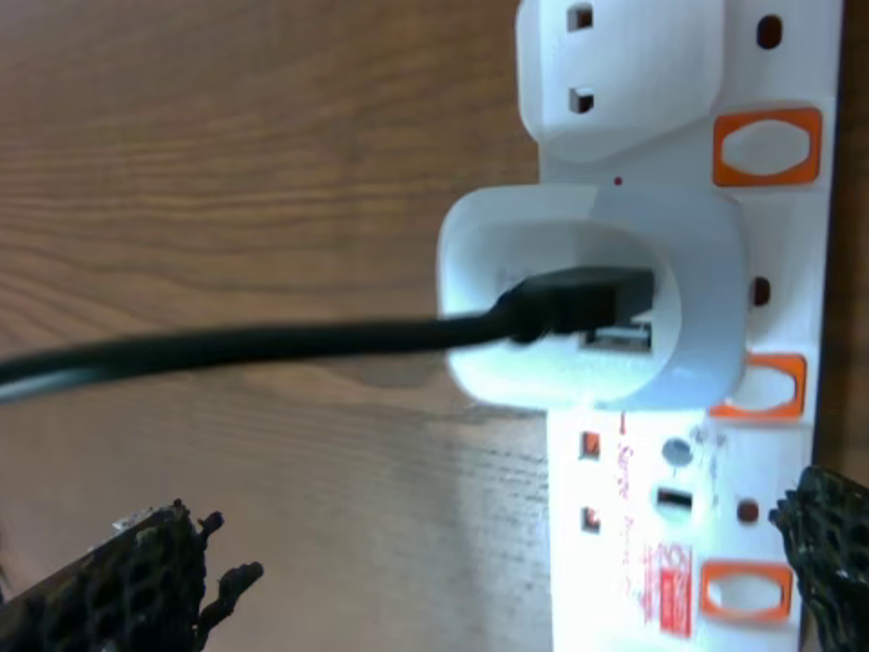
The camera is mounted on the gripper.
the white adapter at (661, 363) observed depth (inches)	5
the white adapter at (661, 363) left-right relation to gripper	right
